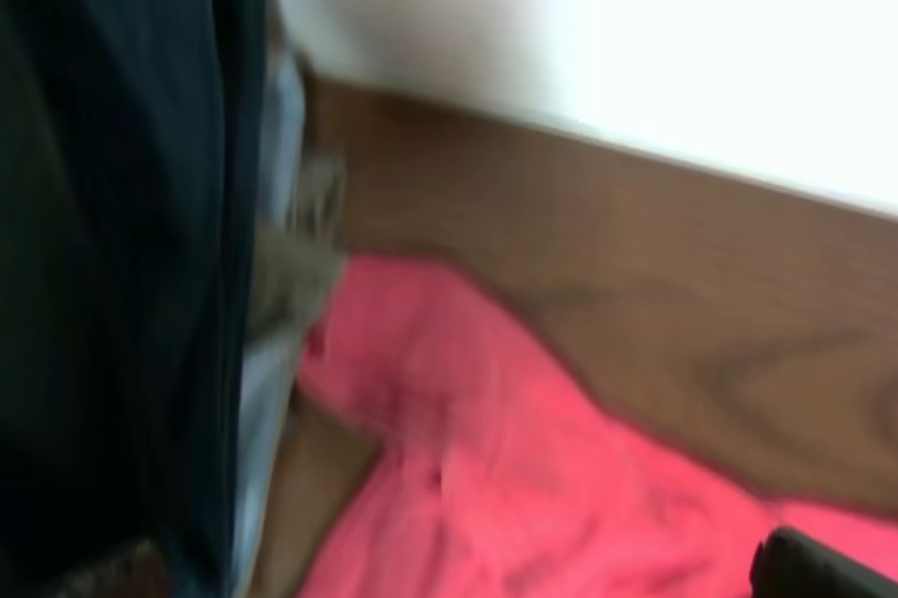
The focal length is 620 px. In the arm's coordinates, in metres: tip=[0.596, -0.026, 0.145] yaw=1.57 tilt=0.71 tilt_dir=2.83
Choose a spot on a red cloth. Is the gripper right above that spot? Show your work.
Red cloth: at (535, 555)
Spot straight below the gripper: (357, 512)
Error right in the picture ≈ 0.071 m
Error up in the picture ≈ -0.016 m
Picture right, in the arm's axes = (cos(yaw), sin(yaw)) = (cos(1.57), sin(1.57)) = (0.001, 1.000)
Picture up, in the arm's axes = (-sin(yaw), cos(yaw)) = (-1.000, 0.001)
Move = error right × picture right + error up × picture up = 0.071 × (0.001, 1.000) + (-0.016) × (-1.000, 0.001) = (0.016, 0.071) m
Goal = tip + move = (0.596, -0.026) + (0.016, 0.071) = (0.612, 0.045) m
Length of the move = √(0.016² + 0.071²) = 0.073 m
Lined up (within 0.02 m)? 0.073 ≥ 0.02, so no
